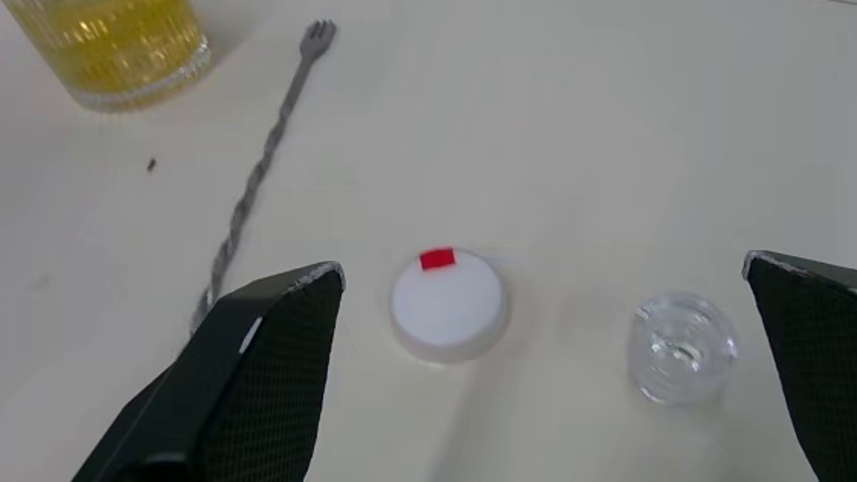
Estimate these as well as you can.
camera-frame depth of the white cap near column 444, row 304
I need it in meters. 0.193 m
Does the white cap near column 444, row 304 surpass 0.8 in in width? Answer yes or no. yes
